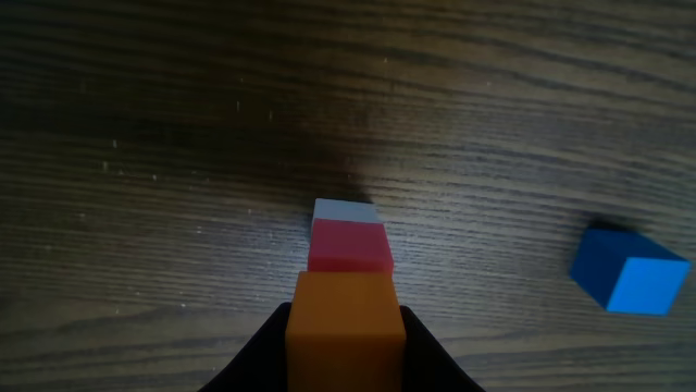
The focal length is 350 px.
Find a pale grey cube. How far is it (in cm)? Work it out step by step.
Position in the image: (347, 210)
Edge pixels: (314, 209), (375, 211)
Span in pixels = sqrt((375 - 314)**2 + (211 - 209)**2) = 61 px
True span ~ 2.5 cm
Depth = focal length * true span / span in pixels = 350 * 2.5 / 61 = 14.3 cm
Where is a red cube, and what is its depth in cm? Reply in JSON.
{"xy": [350, 249], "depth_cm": 10.5}
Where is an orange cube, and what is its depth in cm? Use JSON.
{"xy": [347, 320], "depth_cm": 8.0}
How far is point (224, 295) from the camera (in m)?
0.170
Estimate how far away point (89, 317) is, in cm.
17.3
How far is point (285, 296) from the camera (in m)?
0.170
